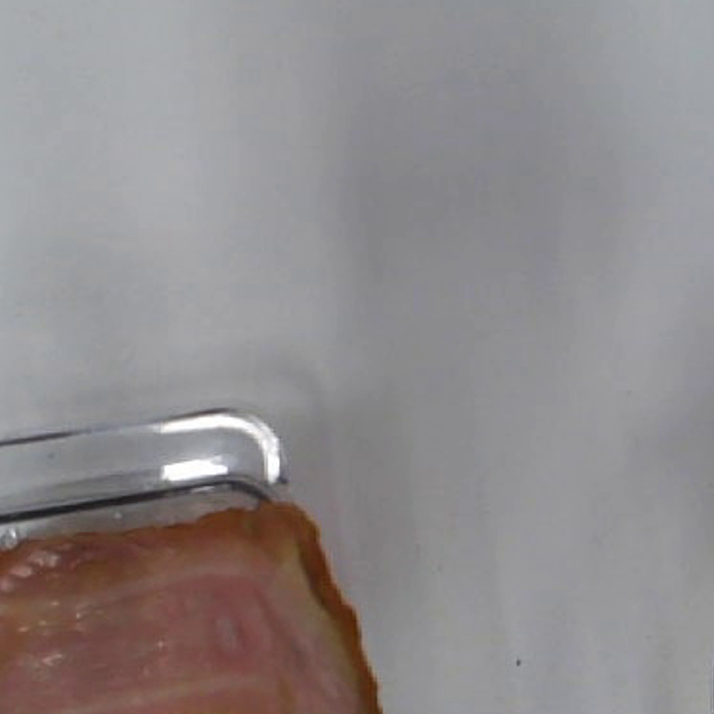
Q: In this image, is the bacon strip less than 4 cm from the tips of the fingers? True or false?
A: false
